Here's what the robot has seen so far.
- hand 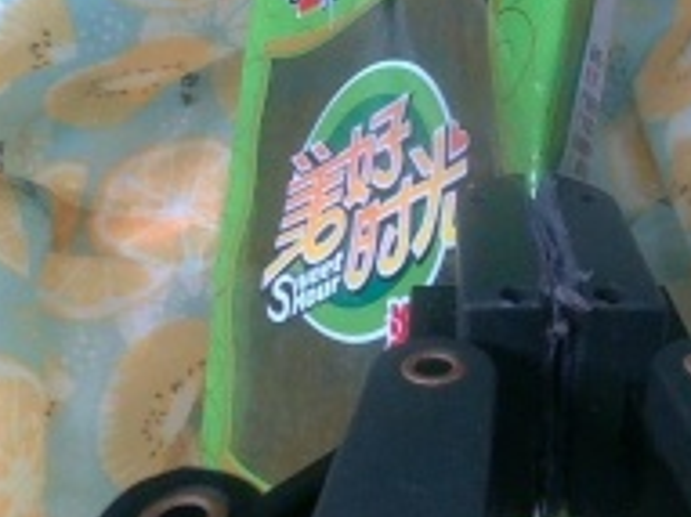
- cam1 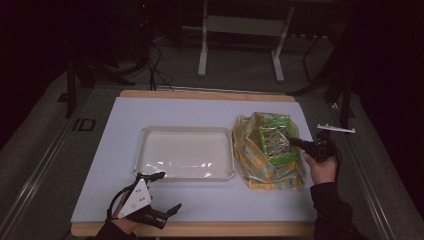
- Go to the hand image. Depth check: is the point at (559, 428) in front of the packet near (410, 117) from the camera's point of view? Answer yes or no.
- Yes
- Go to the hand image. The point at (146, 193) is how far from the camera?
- 23.6 centimeters
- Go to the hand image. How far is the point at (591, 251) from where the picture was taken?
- 8.4 centimeters
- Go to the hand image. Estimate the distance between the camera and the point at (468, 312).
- 7.8 centimeters
